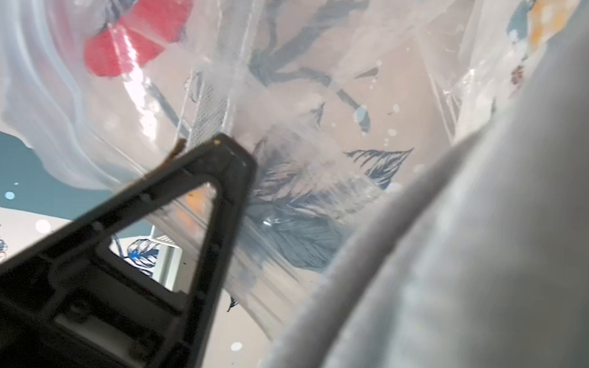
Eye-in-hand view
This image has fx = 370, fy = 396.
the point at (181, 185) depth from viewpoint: 0.128 metres
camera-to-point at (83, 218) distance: 0.125 metres
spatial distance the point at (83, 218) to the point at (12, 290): 0.026 metres
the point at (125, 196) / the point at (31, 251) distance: 0.028 metres
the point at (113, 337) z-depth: 0.124 metres
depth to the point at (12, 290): 0.119 metres
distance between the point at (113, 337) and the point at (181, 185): 0.050 metres
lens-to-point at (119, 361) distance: 0.119 metres
